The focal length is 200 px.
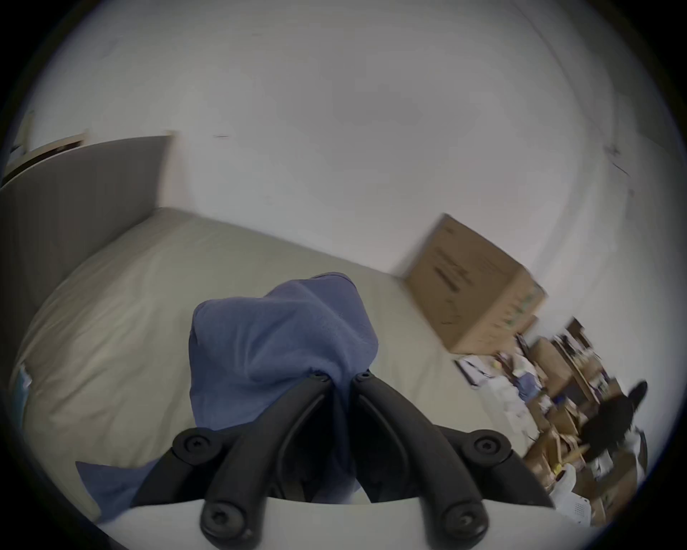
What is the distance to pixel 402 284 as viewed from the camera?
3.978 feet

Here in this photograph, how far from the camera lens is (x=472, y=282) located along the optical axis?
2.613 ft

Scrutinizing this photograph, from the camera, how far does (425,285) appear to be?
3.519ft

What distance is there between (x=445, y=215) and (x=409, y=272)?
0.423m

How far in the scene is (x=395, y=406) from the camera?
0.065m

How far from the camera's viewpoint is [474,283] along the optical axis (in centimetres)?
78.4

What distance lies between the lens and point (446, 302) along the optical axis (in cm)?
90.9

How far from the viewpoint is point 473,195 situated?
1031 mm

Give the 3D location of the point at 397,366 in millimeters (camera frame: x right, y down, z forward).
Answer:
(171, 291, 597)

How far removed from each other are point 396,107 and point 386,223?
1.990 ft

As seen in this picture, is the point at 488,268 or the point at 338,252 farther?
the point at 338,252

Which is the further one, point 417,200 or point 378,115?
point 417,200

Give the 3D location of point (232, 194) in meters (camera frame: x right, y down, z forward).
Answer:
(-0.523, -0.383, 0.814)

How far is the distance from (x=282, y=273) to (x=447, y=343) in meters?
0.780

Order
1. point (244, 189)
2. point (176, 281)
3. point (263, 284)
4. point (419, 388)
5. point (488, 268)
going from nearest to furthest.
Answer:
point (176, 281) → point (419, 388) → point (263, 284) → point (488, 268) → point (244, 189)

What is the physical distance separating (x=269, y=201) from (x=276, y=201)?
0.034 meters

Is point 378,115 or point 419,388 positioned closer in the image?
point 419,388

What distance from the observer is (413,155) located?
86.4 cm

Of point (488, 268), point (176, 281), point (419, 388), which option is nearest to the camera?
point (176, 281)

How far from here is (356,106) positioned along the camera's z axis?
0.701m

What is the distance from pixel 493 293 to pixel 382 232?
2.106ft

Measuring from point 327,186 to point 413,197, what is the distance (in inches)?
18.20

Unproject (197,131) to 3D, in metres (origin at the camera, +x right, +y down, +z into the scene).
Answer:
(-0.662, -0.652, 0.603)
